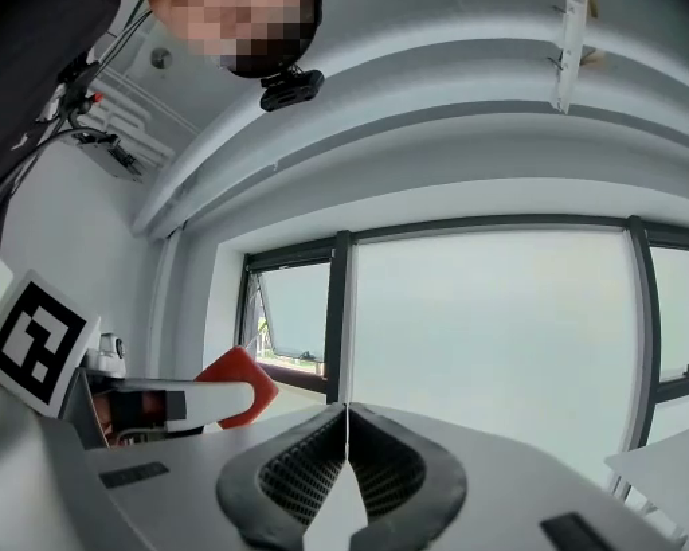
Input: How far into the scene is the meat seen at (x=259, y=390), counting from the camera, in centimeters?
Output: About 14.7 cm.
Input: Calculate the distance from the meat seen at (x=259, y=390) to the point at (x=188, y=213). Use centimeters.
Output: About 157.5 cm.
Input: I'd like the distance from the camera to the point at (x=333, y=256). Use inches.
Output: About 45.9 in.
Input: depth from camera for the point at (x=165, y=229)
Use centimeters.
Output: About 141.0 cm.
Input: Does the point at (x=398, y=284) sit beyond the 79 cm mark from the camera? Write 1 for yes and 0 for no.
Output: 1
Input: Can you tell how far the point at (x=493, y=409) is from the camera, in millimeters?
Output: About 670 mm.
